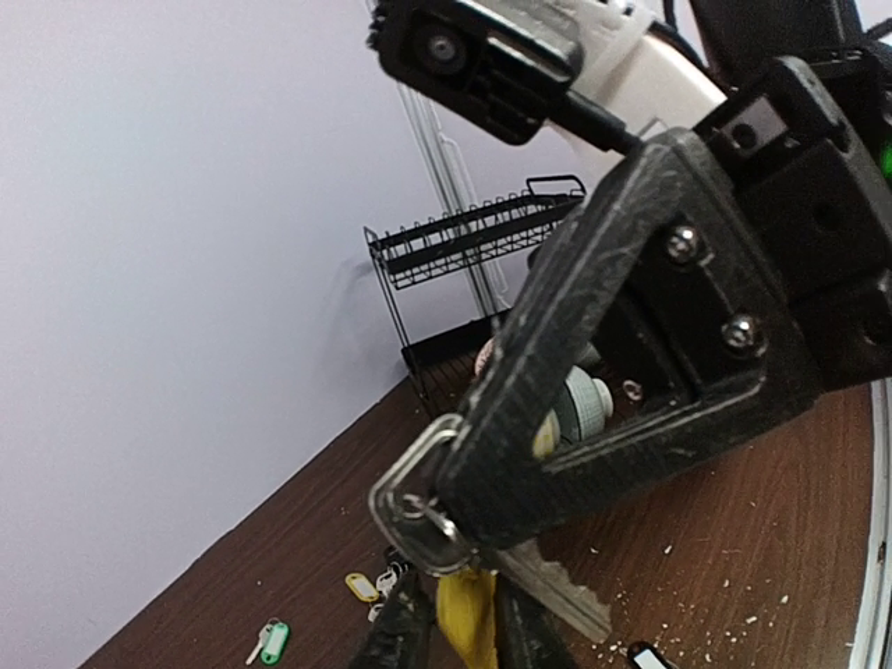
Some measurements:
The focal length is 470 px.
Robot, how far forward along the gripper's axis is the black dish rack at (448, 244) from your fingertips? Around 441 millimeters.
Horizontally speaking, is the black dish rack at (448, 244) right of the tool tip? No.
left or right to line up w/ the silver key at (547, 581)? Right.
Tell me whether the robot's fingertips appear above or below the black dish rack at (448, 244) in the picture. Below.
